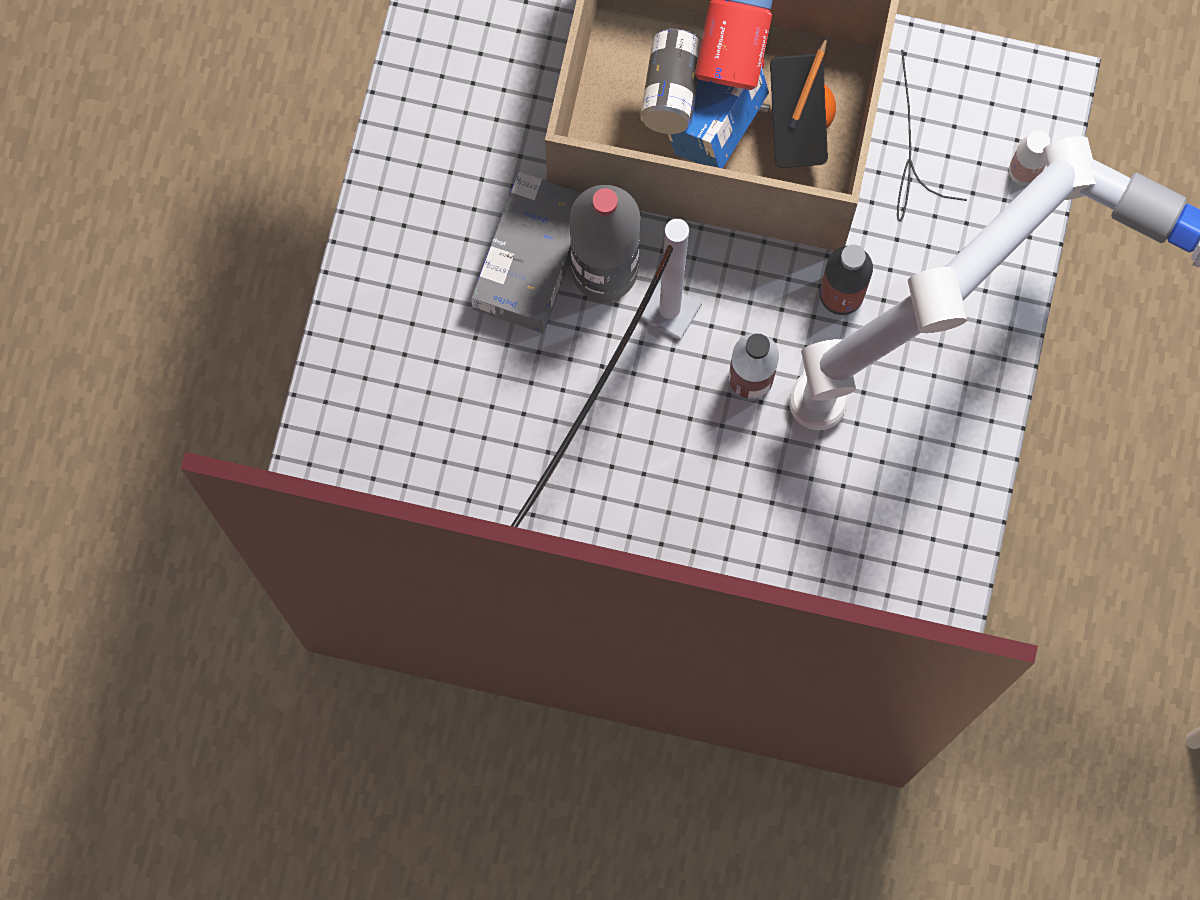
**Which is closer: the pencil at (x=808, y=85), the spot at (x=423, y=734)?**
pencil at (x=808, y=85)

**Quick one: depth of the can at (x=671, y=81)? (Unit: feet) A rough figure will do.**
12

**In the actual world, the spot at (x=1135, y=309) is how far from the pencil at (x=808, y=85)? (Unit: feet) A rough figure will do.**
4

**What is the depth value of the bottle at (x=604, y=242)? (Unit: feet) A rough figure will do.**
12

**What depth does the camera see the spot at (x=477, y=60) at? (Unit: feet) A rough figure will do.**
13

